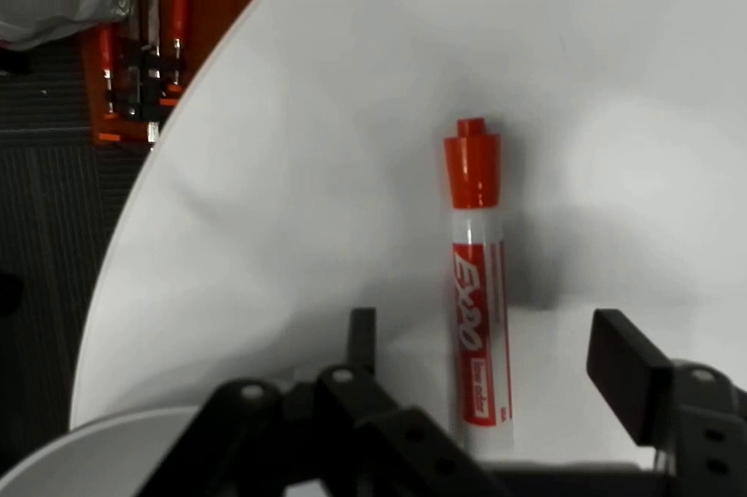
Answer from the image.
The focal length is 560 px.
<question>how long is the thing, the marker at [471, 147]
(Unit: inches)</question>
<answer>I make the marker at [471, 147] about 4.7 in.</answer>
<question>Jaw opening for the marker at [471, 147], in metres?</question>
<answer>It measures about 0.017 m.</answer>
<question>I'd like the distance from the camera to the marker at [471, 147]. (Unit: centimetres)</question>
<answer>Depth: 17.9 cm.</answer>
